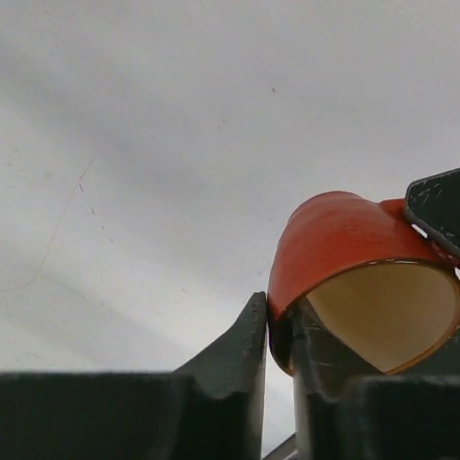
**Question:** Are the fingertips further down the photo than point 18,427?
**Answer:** no

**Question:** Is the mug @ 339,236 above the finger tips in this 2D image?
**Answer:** yes

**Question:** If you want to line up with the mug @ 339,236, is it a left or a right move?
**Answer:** right

